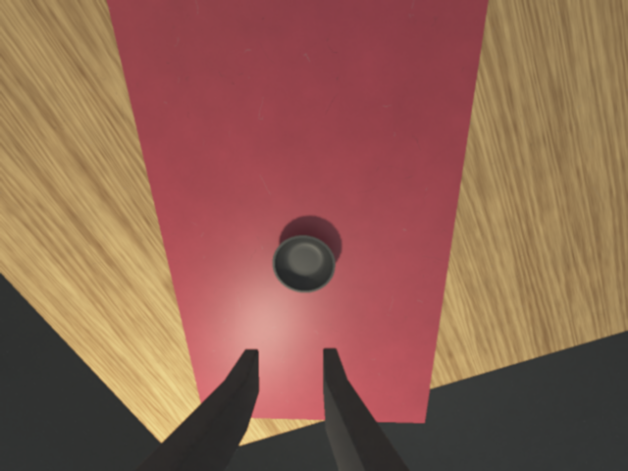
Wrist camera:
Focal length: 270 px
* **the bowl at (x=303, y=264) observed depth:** 352 millimetres
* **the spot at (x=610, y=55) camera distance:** 264 millimetres
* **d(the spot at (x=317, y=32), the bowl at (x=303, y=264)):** 255 millimetres
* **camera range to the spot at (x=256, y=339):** 402 millimetres
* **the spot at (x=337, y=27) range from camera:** 267 millimetres
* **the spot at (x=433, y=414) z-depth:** 1438 millimetres
